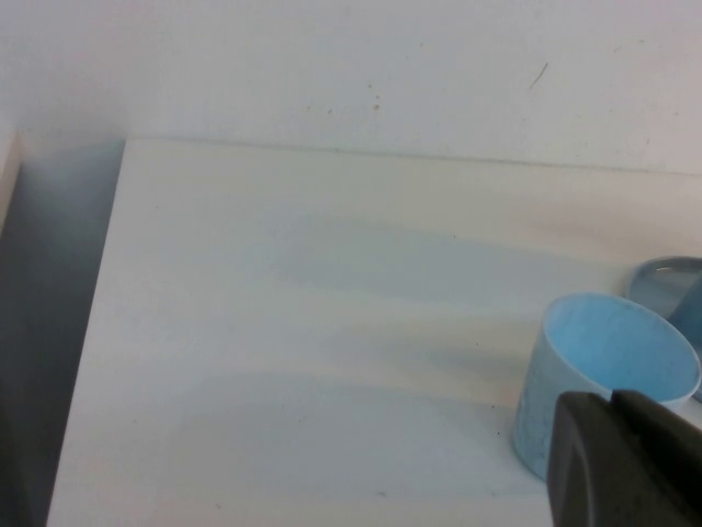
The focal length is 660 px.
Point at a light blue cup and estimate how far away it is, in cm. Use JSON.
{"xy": [598, 369], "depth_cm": 36.0}
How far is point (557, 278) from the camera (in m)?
0.520
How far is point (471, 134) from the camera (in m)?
0.609
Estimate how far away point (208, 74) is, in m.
0.534
